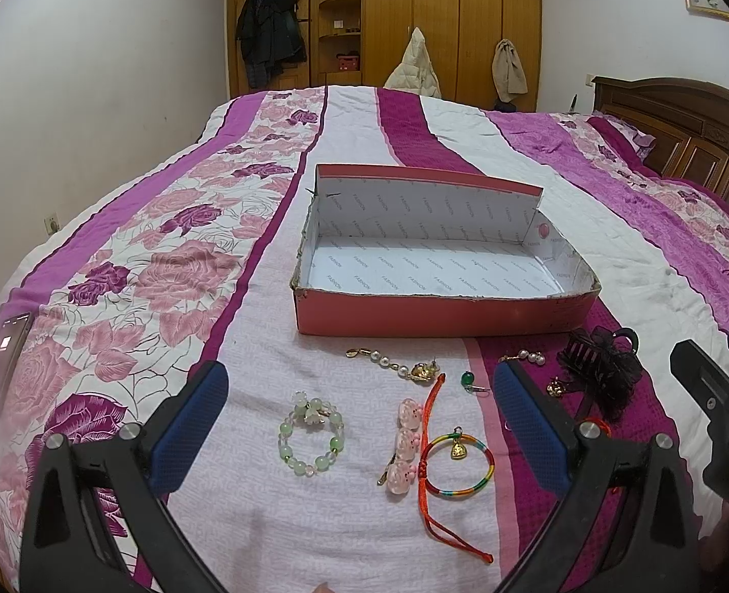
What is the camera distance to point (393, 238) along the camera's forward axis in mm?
364

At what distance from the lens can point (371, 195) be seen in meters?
0.331

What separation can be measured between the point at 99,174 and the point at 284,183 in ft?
5.102

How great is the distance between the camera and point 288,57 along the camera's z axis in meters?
2.187

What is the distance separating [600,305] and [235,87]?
3.441 m

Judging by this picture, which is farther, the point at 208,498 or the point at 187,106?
the point at 187,106

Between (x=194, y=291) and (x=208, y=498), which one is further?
(x=194, y=291)

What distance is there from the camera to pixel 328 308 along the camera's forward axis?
0.720 ft

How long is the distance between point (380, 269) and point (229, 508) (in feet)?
0.806

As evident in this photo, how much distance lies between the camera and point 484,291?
0.291 meters

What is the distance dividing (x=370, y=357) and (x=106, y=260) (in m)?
0.369

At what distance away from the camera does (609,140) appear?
40.60 inches

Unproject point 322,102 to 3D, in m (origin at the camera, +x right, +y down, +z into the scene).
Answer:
(-0.156, -0.727, 1.011)

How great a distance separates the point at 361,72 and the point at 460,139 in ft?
5.768

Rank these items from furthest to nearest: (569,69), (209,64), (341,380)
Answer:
(209,64) → (569,69) → (341,380)

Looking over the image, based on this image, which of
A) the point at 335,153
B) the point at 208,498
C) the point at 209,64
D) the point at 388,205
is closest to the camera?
the point at 208,498

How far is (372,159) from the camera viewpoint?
0.631 m

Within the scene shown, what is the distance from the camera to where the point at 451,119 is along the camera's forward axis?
40.29 inches

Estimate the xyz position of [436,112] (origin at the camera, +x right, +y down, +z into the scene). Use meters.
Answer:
(0.284, -0.708, 1.042)

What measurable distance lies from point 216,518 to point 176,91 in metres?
2.611

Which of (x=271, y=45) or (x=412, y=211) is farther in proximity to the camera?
(x=271, y=45)

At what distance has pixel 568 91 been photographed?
1635 mm

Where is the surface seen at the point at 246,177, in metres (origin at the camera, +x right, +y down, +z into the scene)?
(-0.212, -0.210, 0.503)
